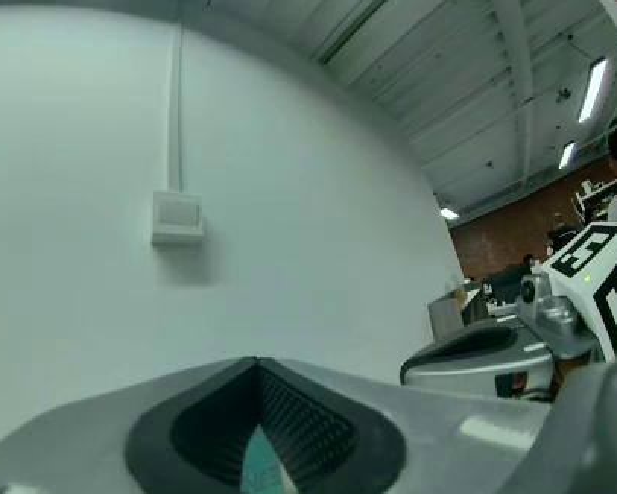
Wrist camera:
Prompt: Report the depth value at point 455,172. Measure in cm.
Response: approximately 329.8 cm

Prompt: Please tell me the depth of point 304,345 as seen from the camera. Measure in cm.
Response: approximately 47.7 cm

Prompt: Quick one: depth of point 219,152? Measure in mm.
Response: approximately 484 mm

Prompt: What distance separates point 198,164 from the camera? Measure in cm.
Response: approximately 43.2 cm

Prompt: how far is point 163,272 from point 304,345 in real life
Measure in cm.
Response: approximately 32.5 cm

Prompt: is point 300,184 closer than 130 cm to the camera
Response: yes

